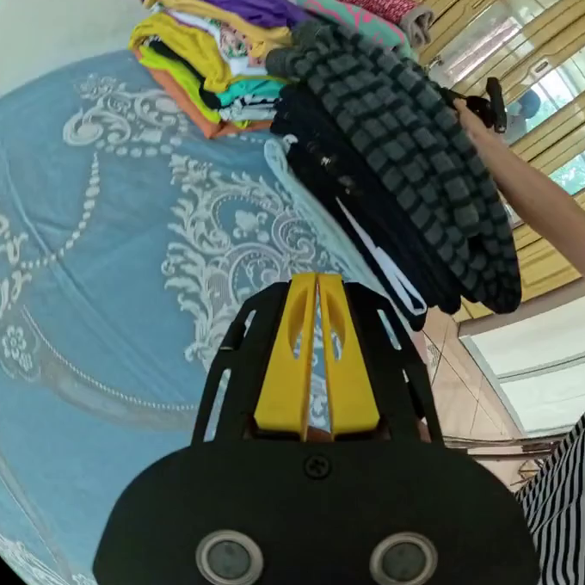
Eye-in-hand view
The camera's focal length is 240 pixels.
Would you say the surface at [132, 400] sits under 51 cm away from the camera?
yes
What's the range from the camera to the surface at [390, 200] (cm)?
Approximately 33.8 cm.
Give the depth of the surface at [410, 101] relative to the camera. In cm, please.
Roughly 22.0 cm from the viewpoint.
